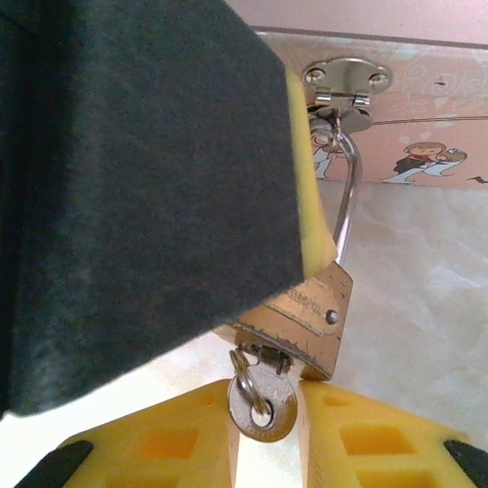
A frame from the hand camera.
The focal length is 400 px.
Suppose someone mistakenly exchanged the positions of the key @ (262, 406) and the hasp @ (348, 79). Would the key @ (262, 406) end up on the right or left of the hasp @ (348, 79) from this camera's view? right
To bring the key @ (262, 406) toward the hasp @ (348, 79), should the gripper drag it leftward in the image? no
